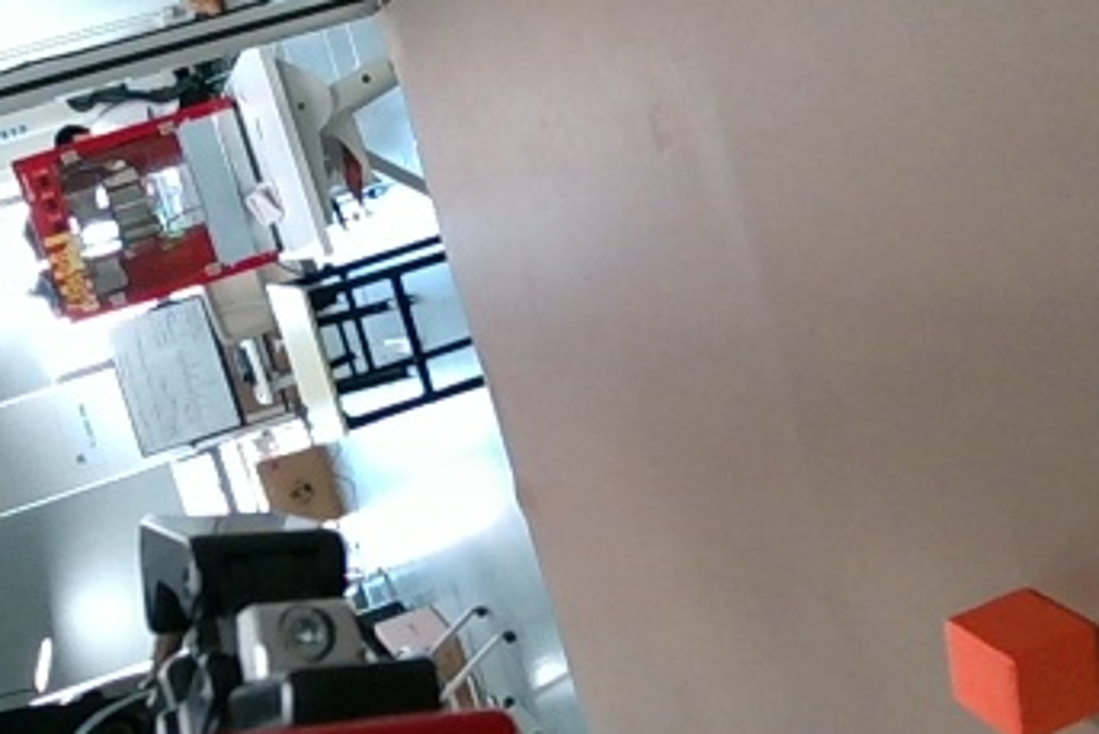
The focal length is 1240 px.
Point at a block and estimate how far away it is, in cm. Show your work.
Position in the image: (1023, 655)
Opposite edges: (1000, 601), (1053, 728)
Apparent size = √((1053 - 1000)² + (728 - 601)²) = 138 px
Real size ≈ 6.3 cm
Distance = focal length · real size / apparent size = 1240 · 6.3 / 138 = 56.6 cm
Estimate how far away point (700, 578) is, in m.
1.080
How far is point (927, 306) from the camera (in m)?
0.640
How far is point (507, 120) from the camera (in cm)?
120.4
